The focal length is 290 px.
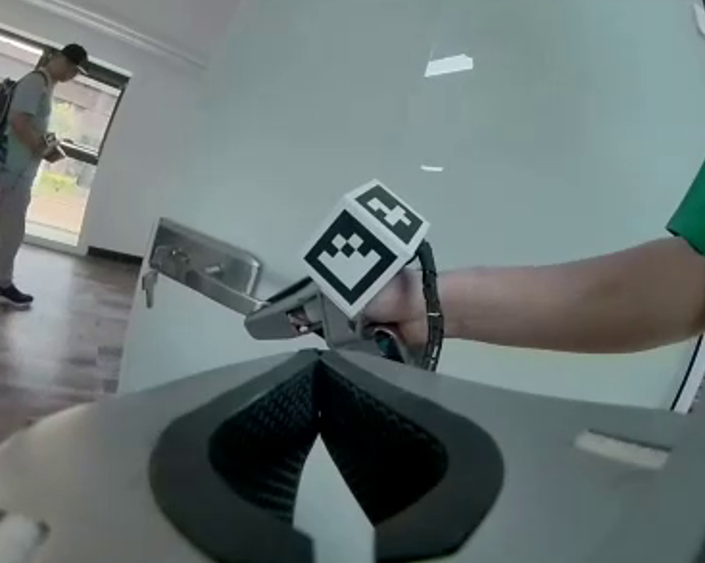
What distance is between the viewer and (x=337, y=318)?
23.2 centimetres

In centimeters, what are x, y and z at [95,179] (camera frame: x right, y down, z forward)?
(-250.6, -86.8, 205.5)

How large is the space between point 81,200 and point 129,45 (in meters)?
1.698

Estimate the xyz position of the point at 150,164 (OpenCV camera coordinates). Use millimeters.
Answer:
(-2036, -1103, 2325)

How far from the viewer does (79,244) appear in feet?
7.177

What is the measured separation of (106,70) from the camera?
1.736m

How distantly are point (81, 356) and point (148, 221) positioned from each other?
1762 millimetres

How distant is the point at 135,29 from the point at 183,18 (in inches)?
19.81

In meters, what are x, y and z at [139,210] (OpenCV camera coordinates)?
(-2.182, -0.639, 2.436)

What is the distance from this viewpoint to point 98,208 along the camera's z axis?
2184 mm

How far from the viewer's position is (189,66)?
6.838ft

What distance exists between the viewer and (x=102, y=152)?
200.0 centimetres

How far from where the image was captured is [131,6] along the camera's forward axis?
142.4cm

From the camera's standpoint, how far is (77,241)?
7.140ft

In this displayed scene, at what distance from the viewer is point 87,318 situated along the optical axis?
1556 mm
